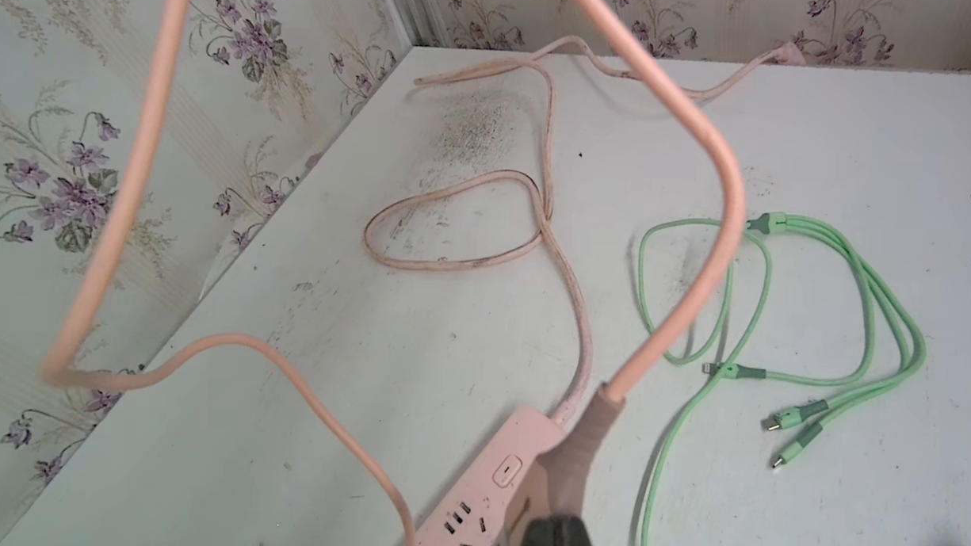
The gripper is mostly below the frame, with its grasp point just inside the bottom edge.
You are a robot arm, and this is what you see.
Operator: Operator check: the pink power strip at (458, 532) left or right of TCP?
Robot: Left, I think.
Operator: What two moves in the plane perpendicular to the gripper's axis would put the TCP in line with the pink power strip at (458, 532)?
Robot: Move the gripper 2.3 inches to the left and 7.6 inches down.
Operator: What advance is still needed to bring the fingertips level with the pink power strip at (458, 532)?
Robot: 5.6 inches from the fingertips.
